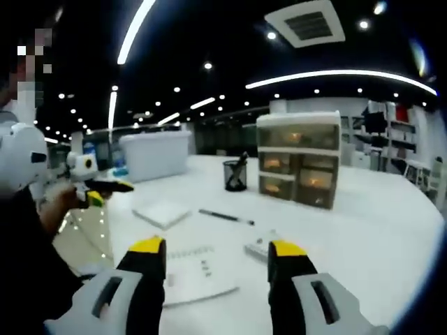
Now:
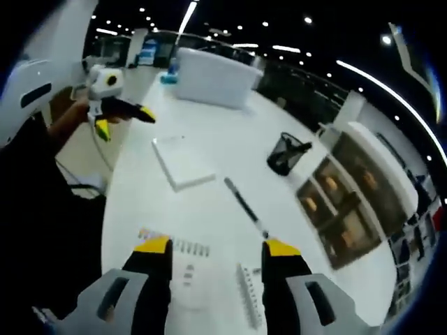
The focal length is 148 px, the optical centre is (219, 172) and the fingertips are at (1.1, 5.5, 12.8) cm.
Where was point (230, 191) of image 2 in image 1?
[207, 215]
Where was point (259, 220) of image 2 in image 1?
[239, 218]
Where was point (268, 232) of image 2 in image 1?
[253, 220]
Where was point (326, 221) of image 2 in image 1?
[292, 188]
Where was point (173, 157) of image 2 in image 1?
[153, 211]
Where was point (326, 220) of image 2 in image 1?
[291, 188]
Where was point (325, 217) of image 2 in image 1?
[289, 186]
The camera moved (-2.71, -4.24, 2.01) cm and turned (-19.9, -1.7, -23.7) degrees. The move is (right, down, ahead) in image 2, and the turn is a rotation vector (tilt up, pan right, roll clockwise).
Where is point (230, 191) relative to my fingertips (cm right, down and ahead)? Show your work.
Same point in image 1: (207, 215)
Lens distortion: too large to triangulate
Depth by eye: about 30.8 cm
Right of the camera = (x - centre x) * depth / focal length = (230 - 219) * 30.8 / 148 = 2.3 cm
Down from the camera = (y - centre y) * depth / focal length = (191 - 172) * 30.8 / 148 = 4.0 cm
Offset = (right, down, depth) - fingertips = (2.3, 4.0, 30.8) - (1.1, 5.5, 12.8) = (1.2, -1.5, 18.0) cm
Would the fingertips close on that exact spot? no
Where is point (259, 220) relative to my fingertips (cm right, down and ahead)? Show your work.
Same point in image 1: (239, 218)
Lens distortion: too large to triangulate
Depth by eye: about 26.2 cm
Right of the camera: about 7.6 cm
Down from the camera: about 9.2 cm
Offset = (right, down, depth) - fingertips = (7.6, 9.2, 26.2) - (1.1, 5.5, 12.8) = (6.5, 3.7, 13.4) cm
Would the fingertips close on that exact spot? no
